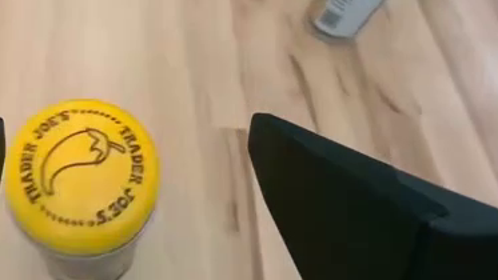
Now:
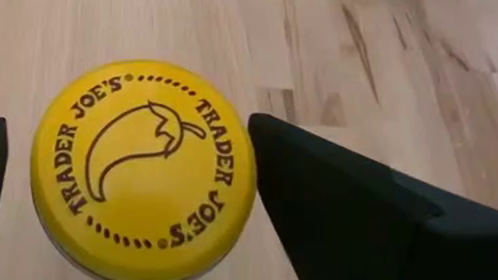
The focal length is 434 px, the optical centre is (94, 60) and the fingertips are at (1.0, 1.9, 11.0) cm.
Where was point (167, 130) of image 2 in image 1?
[98, 147]
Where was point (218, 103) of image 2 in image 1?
[136, 129]
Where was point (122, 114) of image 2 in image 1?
[68, 136]
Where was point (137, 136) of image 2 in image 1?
[77, 151]
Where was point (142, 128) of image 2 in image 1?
[81, 146]
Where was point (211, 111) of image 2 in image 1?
[130, 134]
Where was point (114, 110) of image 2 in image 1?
[63, 133]
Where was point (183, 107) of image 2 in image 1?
[111, 131]
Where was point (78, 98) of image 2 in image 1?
[38, 125]
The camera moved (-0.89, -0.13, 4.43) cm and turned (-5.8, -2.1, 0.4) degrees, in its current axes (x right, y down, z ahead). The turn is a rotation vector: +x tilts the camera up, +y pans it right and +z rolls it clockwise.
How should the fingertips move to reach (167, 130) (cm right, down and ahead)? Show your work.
In image 1: (98, 147)
Lens distortion: small
With the camera's turn undone = (98, 147) rotated by (5.8, 2.1, -0.4) degrees = (114, 102)
Shift in x = 114 - 167 = -53 px
Pixels from centre = 114 - 94 = 20 px
Depth = (focal length * move right - pixels from centre * move ahead) / shift = (434 * (-0.89) - 20 * 4.43) / (-53) = (-386.26 - 88.6) / (-53) = -474.86 / (-53) = 9.0 cm
Right of the camera = (x - centre x) * depth / focal length = (167 - 94) * 9.0 / 434 = 1.5 cm
Down from the camera = (y - centre y) * depth / focal length = (130 - 60) * 9.0 / 434 = 1.5 cm
Offset = (right, down, depth) - fingertips = (1.5, 1.5, 9.0) - (1.0, 1.9, 11.0) = (0.5, -0.4, -2.0) cm
Between the fingers? maybe
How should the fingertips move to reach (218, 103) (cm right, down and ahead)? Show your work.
In image 1: (136, 129)
Lens distortion: small
With the camera's turn undone = (136, 129) rotated by (5.8, 2.1, -0.4) degrees = (152, 84)
Shift in x = 152 - 218 = -66 px
Pixels from centre = 152 - 94 = 58 px
Depth = (focal length * move right - pixels from centre * move ahead) / shift = (434 * (-0.89) - 58 * 4.43) / (-66) = (-386.26 - 256.94) / (-66) = -643.2 / (-66) = 9.7 cm
Right of the camera = (x - centre x) * depth / focal length = (218 - 94) * 9.7 / 434 = 2.8 cm
Down from the camera = (y - centre y) * depth / focal length = (103 - 60) * 9.7 / 434 = 1.0 cm
Offset = (right, down, depth) - fingertips = (2.8, 1.0, 9.7) - (1.0, 1.9, 11.0) = (1.8, -0.9, -1.3) cm
Between the fingers? maybe
